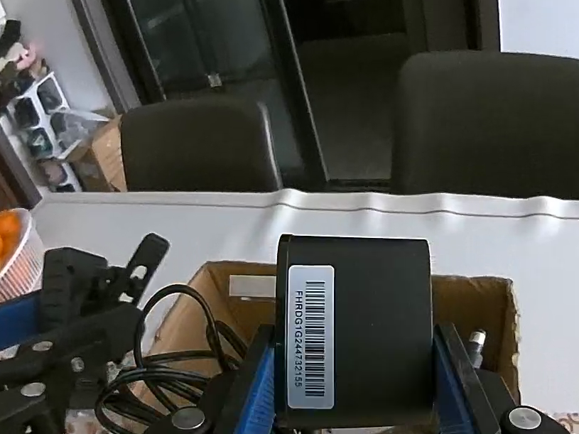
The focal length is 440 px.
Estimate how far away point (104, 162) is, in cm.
171.7
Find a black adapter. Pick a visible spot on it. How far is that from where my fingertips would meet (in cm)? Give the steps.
Where the fingertips would meet: at (357, 344), depth ≈ 12.9 cm
Black adapter: at (355, 324), depth ≈ 11.2 cm
Forward = object depth - fingertip depth = 11.2 - 12.9 = -1.7 cm
Right of the fingertips ≈ -0.1 cm
Down from the fingertips ≈ -1.0 cm
Straight-line distance = √(forward² + right² + down²) = √((-1.7)² + (-0.1)² + (-1.0)²) = 2.0 cm
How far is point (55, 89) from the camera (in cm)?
163.4
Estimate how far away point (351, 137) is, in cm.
213.6
